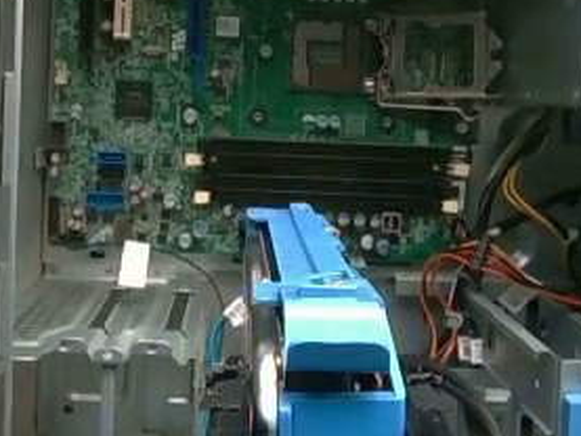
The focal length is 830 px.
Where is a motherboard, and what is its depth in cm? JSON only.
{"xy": [271, 38], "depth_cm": 47.8}
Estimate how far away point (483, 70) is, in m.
0.458
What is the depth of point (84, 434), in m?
0.494
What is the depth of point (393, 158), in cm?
47.7
